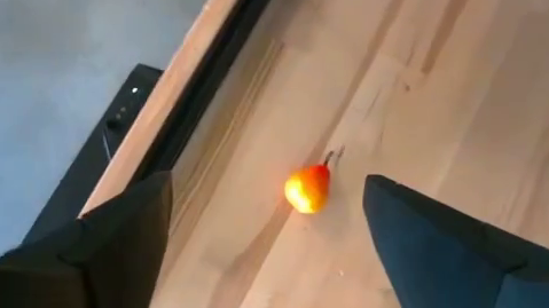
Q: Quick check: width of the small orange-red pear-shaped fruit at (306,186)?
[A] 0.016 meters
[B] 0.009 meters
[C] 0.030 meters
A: C
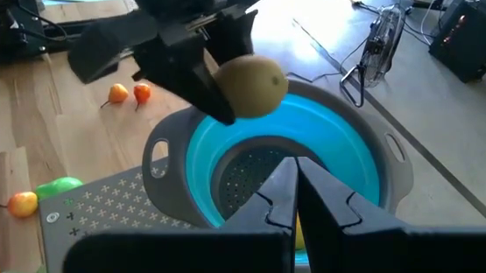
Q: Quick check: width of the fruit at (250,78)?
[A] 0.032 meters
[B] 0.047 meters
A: B
